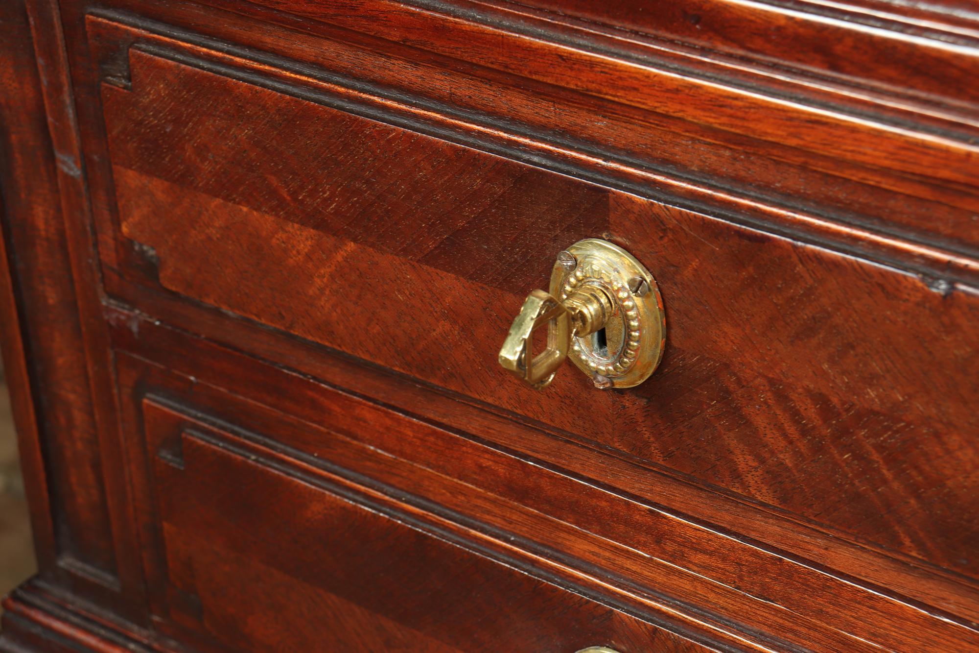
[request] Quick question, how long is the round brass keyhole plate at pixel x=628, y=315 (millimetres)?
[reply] I make the round brass keyhole plate at pixel x=628, y=315 about 44 millimetres.
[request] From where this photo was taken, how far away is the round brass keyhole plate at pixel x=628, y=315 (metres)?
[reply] The camera is 0.482 metres from the round brass keyhole plate at pixel x=628, y=315.
